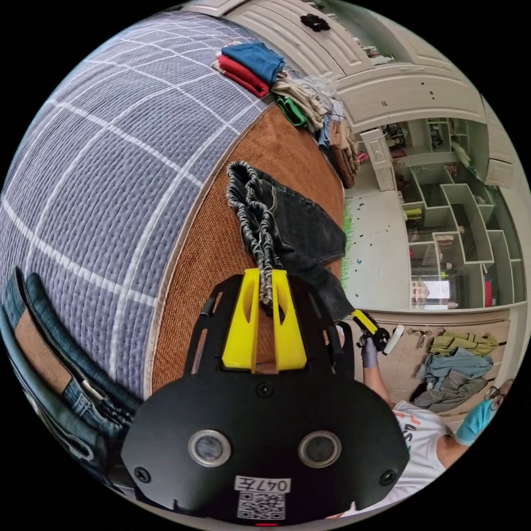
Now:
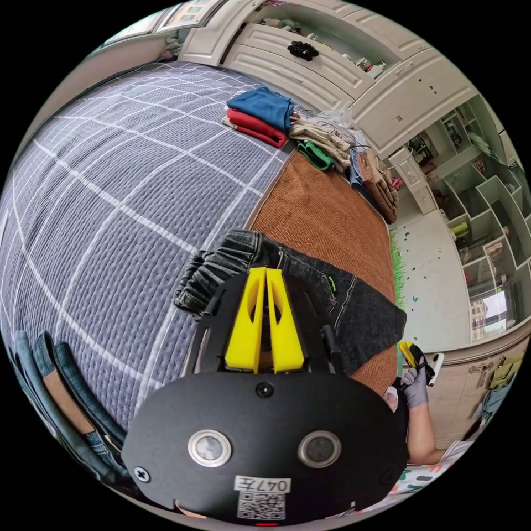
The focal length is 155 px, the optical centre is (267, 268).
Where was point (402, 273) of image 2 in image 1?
[350, 237]
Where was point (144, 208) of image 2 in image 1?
[132, 129]
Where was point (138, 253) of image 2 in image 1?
[124, 166]
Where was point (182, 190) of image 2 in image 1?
[170, 117]
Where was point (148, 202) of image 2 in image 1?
[136, 124]
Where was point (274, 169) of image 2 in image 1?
[252, 115]
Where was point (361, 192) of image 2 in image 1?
[326, 154]
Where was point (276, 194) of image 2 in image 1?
[251, 136]
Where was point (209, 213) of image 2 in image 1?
[193, 139]
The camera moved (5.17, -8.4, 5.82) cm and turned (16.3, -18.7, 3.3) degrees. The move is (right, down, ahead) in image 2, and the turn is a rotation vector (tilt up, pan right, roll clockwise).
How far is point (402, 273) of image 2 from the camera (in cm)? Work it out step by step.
Match in image 1: (350, 237)
Lens distortion: too large to triangulate
Depth by eye ≈ 171.4 cm
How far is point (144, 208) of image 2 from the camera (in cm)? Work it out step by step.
Match in image 1: (132, 129)
Lens distortion: too large to triangulate
Depth by eye ≈ 27.7 cm
